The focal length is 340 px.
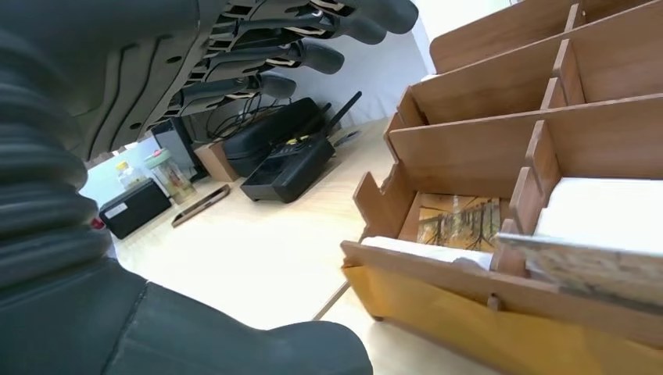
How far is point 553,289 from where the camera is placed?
108mm

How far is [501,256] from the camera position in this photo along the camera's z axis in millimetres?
129
